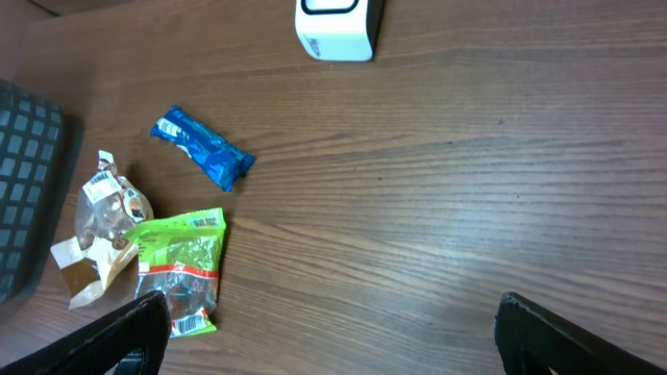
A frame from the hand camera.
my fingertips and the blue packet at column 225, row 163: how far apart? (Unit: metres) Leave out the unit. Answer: 0.370
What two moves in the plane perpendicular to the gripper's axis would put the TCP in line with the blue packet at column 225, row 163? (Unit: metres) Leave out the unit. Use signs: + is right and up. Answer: [-0.137, -0.082]
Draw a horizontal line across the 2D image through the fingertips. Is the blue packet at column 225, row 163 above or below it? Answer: above
